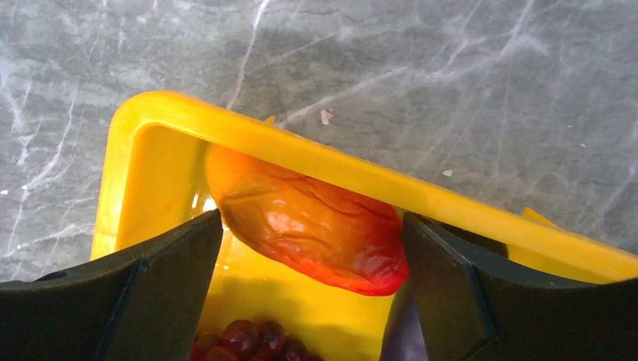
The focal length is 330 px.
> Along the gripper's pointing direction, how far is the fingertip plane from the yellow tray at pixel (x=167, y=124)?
0.3 in
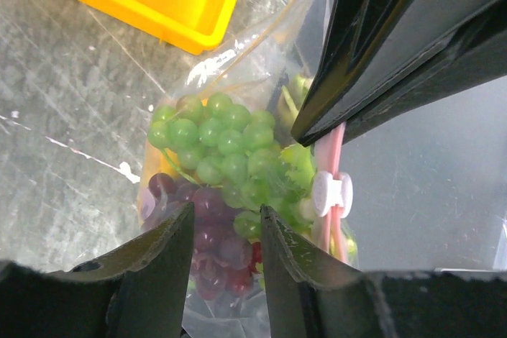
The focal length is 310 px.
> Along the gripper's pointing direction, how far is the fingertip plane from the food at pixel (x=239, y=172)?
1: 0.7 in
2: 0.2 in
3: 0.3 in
1
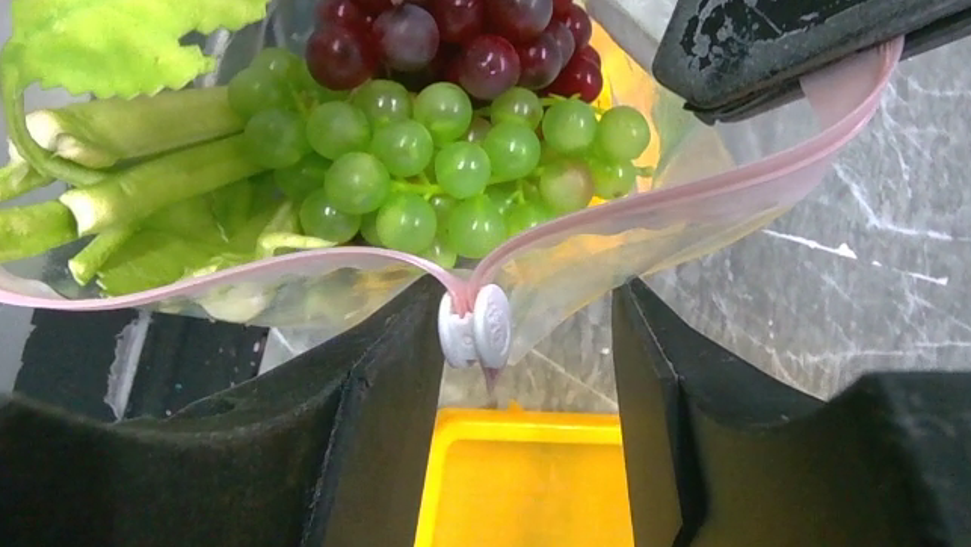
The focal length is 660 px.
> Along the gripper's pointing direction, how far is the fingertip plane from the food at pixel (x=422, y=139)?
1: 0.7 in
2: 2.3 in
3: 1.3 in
2
